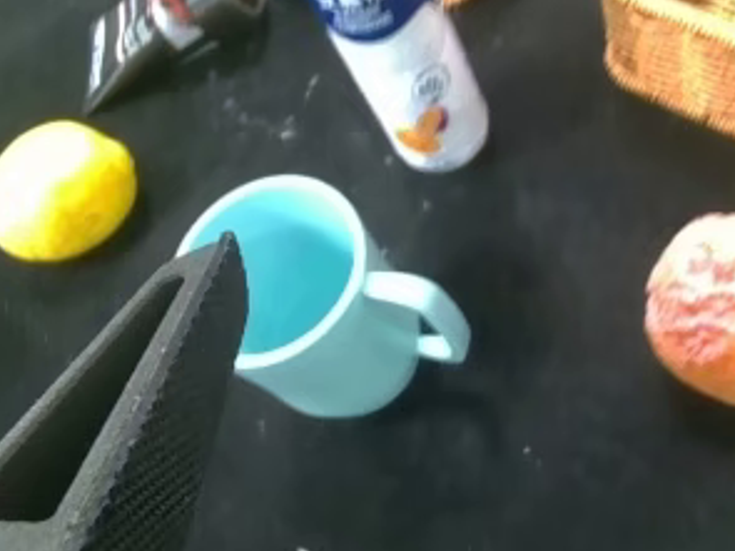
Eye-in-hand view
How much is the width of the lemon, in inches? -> ~3.2 inches
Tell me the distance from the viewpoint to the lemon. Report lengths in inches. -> ~16.4 inches
